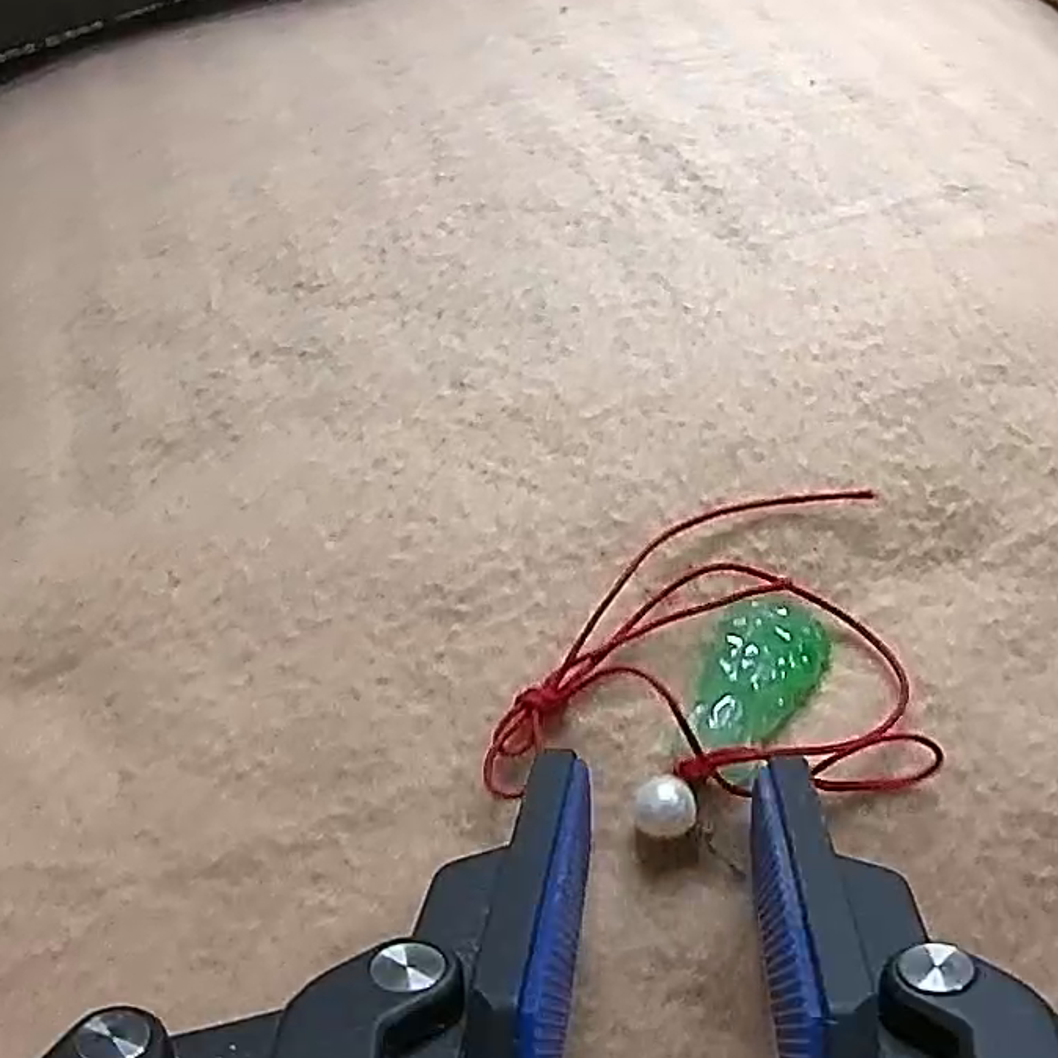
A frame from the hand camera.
**Question:** Give me the width of the green pendant, please. Measure in mm. Tell me briefly.
**Answer:** Around 16 millimeters across.

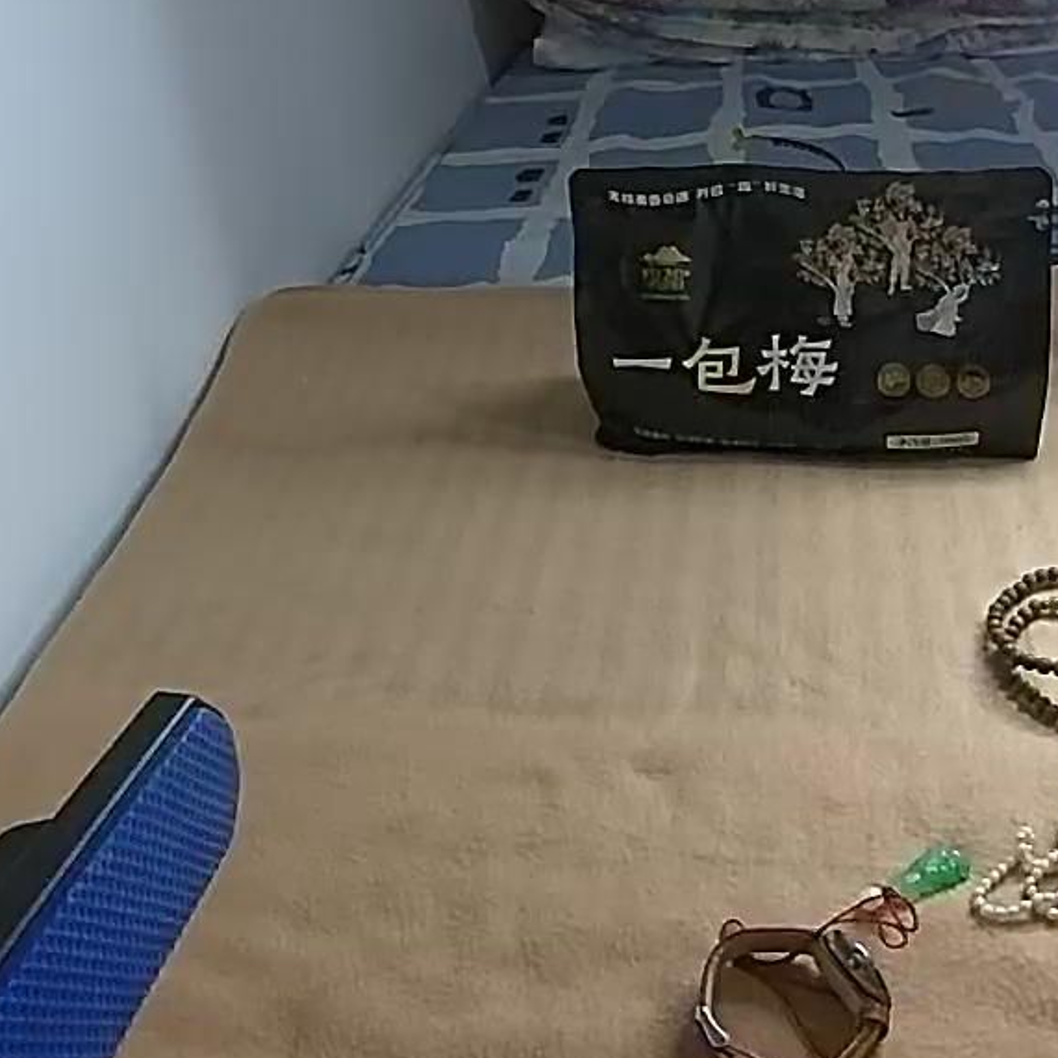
**Question:** Give me the width of the black snack bag, please. Measure in mm. Tell me briefly.
**Answer:** Around 140 millimeters across.

